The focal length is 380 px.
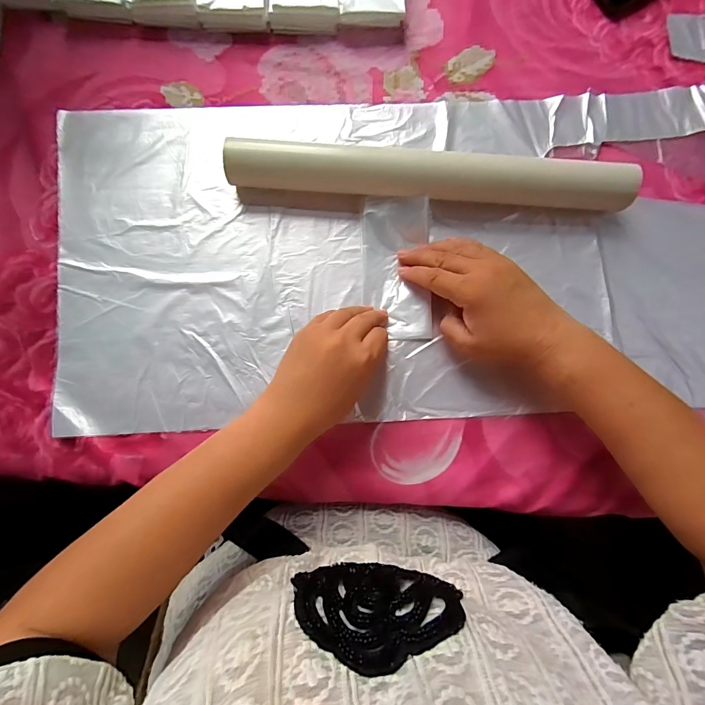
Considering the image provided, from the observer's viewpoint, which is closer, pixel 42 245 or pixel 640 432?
pixel 640 432

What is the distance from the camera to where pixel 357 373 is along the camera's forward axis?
0.272 m

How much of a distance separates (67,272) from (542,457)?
45.4 centimetres

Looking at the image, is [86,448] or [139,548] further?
[86,448]

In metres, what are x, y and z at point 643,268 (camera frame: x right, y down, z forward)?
(0.270, -0.078, 0.353)

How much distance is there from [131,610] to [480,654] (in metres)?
0.210

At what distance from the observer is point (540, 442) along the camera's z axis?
1.102 feet

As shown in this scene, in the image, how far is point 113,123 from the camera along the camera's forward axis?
0.353 meters

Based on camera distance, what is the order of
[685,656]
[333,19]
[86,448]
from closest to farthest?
[685,656] < [86,448] < [333,19]

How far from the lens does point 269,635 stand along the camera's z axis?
198 millimetres

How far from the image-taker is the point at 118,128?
1.160ft

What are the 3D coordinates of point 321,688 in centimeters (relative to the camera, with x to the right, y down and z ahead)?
(-1.5, 15.9, 18.0)

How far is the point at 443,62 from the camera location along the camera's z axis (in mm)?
375

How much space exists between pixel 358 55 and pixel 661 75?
0.299m

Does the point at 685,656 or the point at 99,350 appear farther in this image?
the point at 99,350

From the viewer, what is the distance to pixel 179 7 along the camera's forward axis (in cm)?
35.7

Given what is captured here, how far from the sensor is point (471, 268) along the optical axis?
1.000 ft

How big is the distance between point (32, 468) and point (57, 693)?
0.672ft

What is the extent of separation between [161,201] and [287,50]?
19.2 cm

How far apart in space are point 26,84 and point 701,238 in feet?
2.084

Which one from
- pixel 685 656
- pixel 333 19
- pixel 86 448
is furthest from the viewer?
pixel 333 19

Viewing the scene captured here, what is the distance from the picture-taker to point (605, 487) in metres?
0.335

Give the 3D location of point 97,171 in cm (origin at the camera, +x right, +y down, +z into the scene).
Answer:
(-23.4, -16.6, 35.0)
